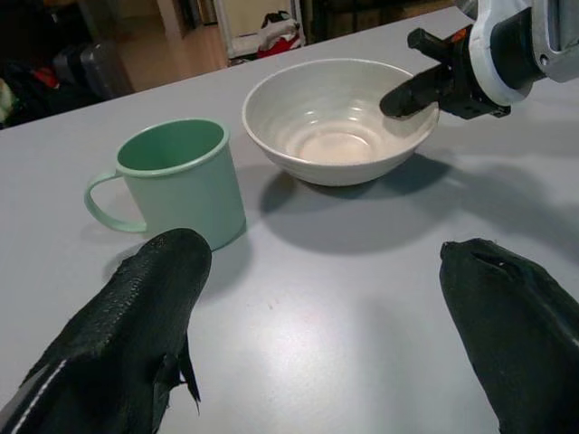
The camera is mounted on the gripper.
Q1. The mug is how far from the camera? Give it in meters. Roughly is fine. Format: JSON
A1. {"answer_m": 0.24}

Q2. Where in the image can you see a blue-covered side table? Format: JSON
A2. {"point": null}

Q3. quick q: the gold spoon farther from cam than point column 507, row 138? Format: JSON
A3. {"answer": null}

